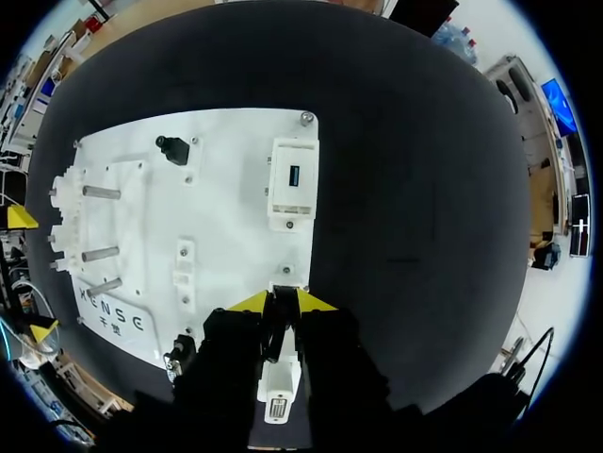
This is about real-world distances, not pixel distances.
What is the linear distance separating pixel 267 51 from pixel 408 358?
0.344m

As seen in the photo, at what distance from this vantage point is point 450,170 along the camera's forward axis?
0.144 m

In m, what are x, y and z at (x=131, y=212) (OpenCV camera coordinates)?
(-0.137, -0.007, 0.130)

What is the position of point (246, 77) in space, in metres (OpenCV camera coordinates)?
(-0.039, -0.126, 0.140)

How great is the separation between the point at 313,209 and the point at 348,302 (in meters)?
0.084

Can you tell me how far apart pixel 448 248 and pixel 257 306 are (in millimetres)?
177

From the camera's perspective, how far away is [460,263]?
146 millimetres

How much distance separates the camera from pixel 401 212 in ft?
0.472

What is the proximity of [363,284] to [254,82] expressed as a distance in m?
0.191

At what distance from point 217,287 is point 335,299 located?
9.1cm

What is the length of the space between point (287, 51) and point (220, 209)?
0.162 m

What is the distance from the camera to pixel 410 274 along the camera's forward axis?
0.475 ft

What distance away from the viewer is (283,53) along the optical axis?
0.140 meters

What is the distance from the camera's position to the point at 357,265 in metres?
0.145

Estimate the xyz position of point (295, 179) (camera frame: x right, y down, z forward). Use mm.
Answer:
(2, -24, 115)

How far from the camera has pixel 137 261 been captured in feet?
0.430

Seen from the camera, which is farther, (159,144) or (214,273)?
(214,273)

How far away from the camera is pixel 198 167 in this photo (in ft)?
0.439

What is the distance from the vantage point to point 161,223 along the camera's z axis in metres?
0.134

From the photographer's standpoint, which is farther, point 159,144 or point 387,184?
point 387,184

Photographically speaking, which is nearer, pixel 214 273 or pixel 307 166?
pixel 307 166
